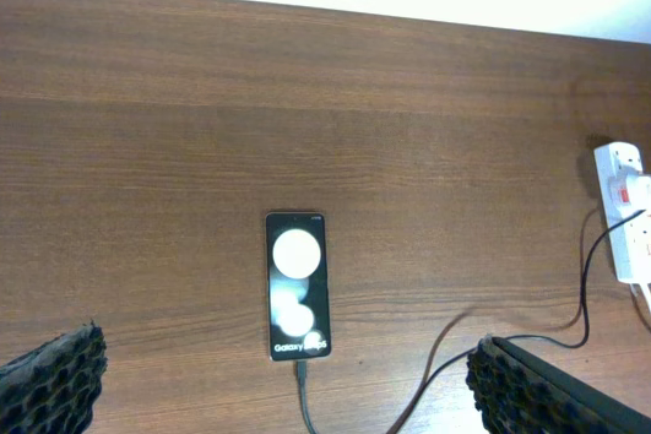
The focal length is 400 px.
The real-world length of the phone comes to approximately 16.5 cm.
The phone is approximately 6.7 cm in width.
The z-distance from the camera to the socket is 58.7 cm.
